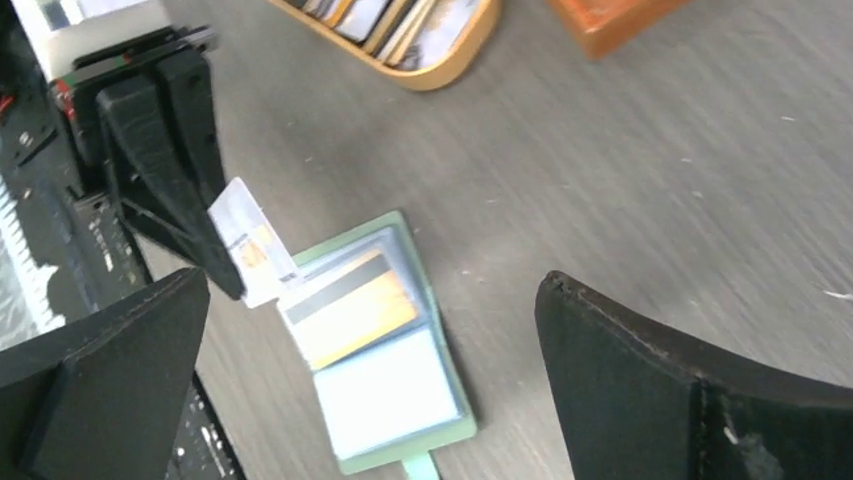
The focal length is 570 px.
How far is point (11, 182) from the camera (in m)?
0.557
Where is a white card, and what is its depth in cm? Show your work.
Pixel: (266, 267)
Endpoints: (216, 199), (278, 297)
Span in the image = sqrt((278 - 216)^2 + (297 - 199)^2) = 116 px
Physical span: about 5.7 cm
Distance from the camera = focal length * physical span / span in the image = 570 * 5.7 / 116 = 28.0 cm
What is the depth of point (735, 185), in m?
0.333
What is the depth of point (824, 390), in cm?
7.1
